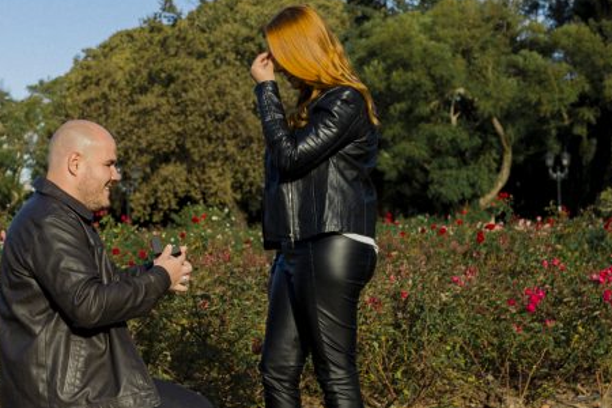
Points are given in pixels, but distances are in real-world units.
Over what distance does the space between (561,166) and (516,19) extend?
727cm

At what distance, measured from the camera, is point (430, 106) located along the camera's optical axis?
36423 mm

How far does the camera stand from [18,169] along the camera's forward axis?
41.7 metres

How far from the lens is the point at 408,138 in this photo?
122 feet

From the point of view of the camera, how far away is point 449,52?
3601cm

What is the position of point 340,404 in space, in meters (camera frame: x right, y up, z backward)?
(0.13, -0.75, -4.07)

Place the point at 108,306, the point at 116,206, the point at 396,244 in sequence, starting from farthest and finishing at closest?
the point at 116,206 → the point at 396,244 → the point at 108,306

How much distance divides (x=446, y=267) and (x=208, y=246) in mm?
2424

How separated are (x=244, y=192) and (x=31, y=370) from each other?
27.8 meters

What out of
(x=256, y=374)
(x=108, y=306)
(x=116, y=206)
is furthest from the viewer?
(x=116, y=206)

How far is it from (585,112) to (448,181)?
5316mm

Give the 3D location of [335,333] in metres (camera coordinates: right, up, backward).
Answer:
(0.11, -0.48, -4.02)

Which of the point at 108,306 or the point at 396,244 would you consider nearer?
the point at 108,306

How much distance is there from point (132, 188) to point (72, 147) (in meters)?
26.3

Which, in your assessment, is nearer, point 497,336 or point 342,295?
point 342,295

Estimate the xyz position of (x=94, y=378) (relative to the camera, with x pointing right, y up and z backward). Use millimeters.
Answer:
(-763, -630, -3866)

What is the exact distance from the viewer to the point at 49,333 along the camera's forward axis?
3802 mm

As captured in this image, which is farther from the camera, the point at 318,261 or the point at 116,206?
the point at 116,206

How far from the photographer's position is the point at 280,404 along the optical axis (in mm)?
4177

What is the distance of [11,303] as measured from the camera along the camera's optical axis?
3843 millimetres

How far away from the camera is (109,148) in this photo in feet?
13.0

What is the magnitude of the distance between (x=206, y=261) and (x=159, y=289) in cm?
386

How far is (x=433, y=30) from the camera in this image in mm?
37768
